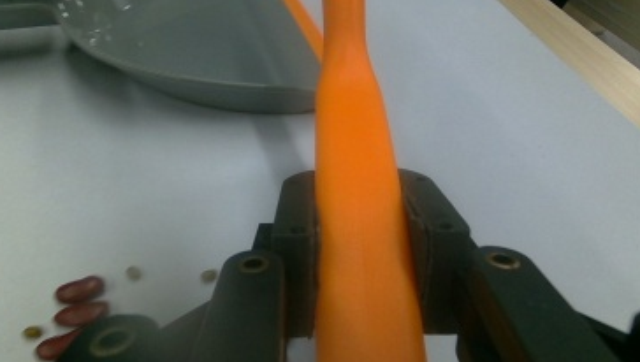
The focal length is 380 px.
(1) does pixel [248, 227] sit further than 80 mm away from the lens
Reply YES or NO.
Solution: YES
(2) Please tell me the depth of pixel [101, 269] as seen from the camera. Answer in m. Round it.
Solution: 0.15 m or so.
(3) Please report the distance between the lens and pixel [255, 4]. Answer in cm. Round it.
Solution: Roughly 27 cm from the viewpoint.
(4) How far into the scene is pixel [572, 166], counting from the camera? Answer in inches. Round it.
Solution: I'd estimate 8 in.
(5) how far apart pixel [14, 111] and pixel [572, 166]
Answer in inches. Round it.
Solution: About 12 in, straight-line.
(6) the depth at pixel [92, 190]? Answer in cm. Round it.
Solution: The camera is 17 cm from pixel [92, 190].
